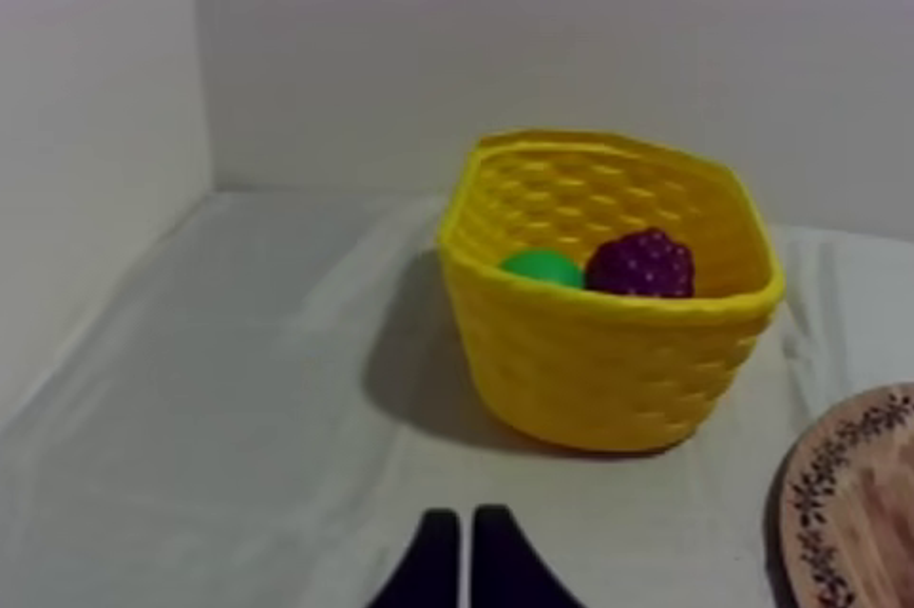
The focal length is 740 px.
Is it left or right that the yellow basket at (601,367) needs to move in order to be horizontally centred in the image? Left.
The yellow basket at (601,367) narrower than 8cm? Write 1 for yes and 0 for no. 0
